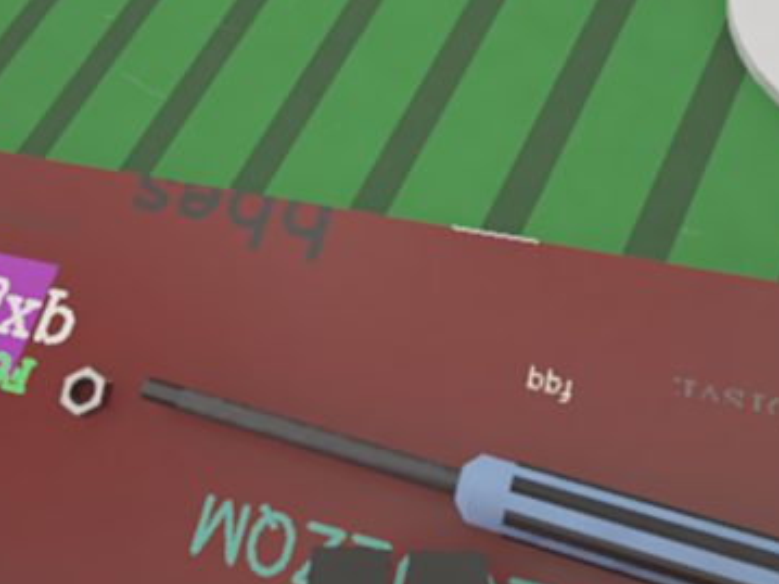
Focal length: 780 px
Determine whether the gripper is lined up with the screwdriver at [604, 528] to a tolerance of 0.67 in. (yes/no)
no

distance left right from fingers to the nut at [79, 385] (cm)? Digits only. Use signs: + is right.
-7.8

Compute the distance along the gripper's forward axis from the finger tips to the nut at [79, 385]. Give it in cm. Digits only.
5.6

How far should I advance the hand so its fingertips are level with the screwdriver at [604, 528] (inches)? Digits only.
0.6

